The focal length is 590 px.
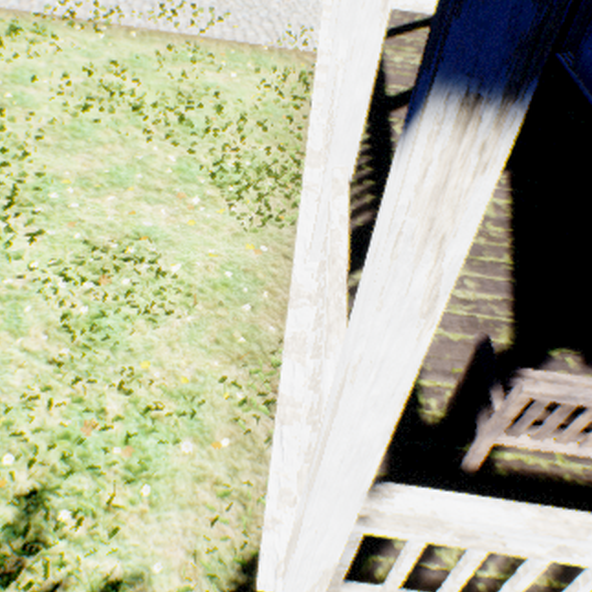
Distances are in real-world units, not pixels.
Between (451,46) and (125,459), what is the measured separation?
4204mm

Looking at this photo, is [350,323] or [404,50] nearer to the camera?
[350,323]

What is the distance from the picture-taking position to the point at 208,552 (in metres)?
4.16

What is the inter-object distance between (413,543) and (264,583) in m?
0.89

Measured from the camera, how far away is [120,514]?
168 inches

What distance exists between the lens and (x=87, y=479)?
440 cm

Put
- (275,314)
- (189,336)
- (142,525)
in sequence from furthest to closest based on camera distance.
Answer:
(275,314) → (189,336) → (142,525)

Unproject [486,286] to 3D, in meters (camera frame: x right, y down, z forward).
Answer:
(1.60, -0.10, 5.04)

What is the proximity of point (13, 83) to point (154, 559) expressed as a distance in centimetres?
760

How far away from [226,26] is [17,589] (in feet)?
34.6

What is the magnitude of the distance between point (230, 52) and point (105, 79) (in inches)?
100

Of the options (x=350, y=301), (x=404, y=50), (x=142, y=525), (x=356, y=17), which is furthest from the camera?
(x=404, y=50)

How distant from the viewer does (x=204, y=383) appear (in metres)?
5.15

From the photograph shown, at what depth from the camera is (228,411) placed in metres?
4.99

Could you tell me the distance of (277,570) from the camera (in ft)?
9.93

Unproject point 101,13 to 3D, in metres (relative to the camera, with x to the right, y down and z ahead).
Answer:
(-3.86, -5.62, 11.13)

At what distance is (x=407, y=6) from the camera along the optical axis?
10.3 metres

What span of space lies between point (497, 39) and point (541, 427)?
2.67m

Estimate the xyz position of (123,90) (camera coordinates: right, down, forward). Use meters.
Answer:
(-2.71, -3.24, 8.89)

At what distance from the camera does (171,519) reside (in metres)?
4.28

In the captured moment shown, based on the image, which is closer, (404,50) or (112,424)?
(112,424)

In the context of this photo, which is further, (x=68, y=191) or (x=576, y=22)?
(x=576, y=22)

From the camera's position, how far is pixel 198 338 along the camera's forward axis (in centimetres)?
552
